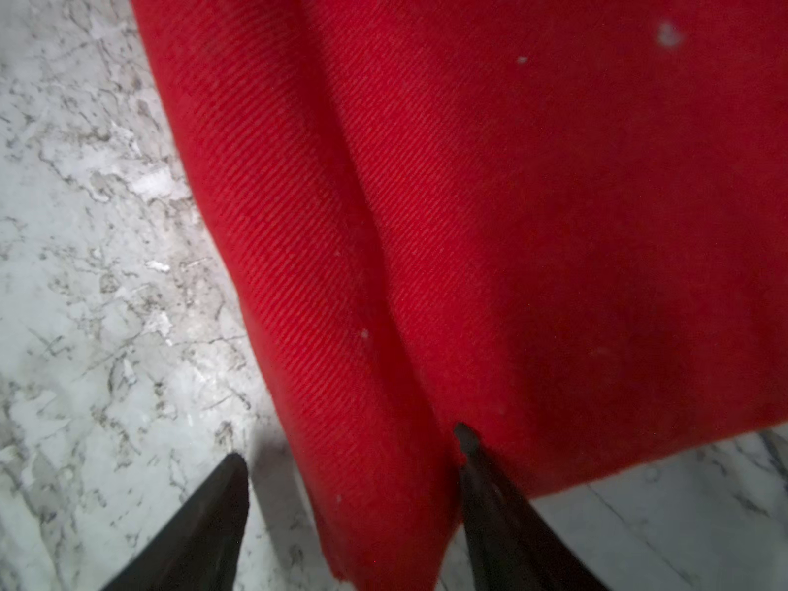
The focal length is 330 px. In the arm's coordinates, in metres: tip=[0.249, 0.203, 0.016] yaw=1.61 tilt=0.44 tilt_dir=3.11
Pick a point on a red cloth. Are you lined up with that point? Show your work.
Red cloth: pixel (517, 202)
Where the gripper would land: (355, 476)
Offset right in the image ≈ 0.042 m
Offset up in the image ≈ 0.071 m
Image right, in the arm's axes = (cos(yaw), sin(yaw)) = (cos(1.61), sin(1.61)) = (-0.039, 0.999)
Image up, in the arm's axes = (-sin(yaw), cos(yaw)) = (-0.999, -0.039)
Move = offset right × image right + offset up × image up = 0.042 × (-0.039, 0.999) + 0.071 × (-0.999, -0.039) = (-0.073, 0.039) m
Target = tip + move = (0.249, 0.203) + (-0.073, 0.039) = (0.176, 0.242) m
Length of the move = √((-0.073)² + 0.039²) = 0.083 m
Lined up (within 0.02 m)? 0.083 ≥ 0.02, so no
